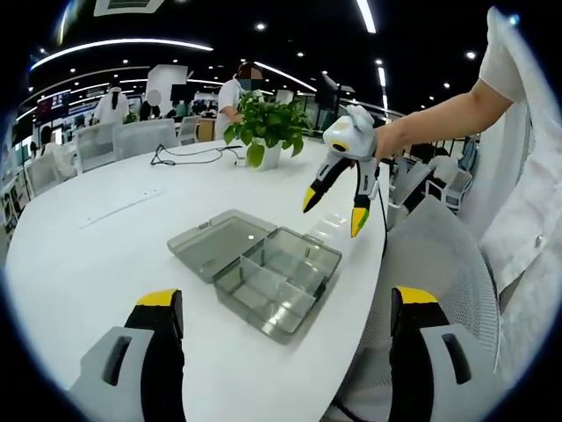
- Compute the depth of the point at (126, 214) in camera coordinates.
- about 32.3 cm
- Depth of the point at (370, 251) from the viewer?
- about 35.5 cm
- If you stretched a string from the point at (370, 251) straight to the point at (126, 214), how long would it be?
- about 56.9 cm
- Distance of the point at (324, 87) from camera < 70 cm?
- no
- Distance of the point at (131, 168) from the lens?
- about 58.4 cm
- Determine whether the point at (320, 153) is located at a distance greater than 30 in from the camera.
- yes
